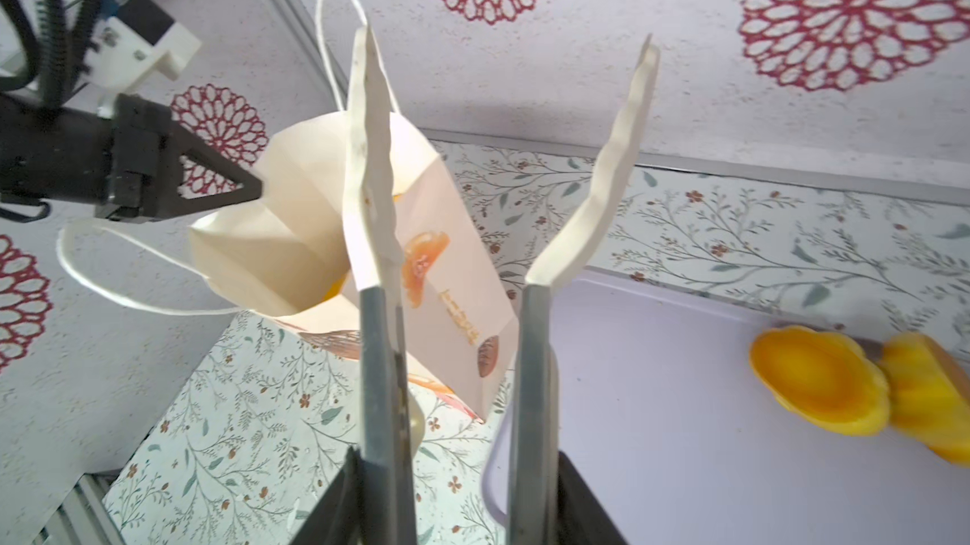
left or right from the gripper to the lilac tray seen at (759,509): Right.
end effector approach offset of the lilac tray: 0.125 metres.
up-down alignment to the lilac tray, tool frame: Down 0.223 metres.
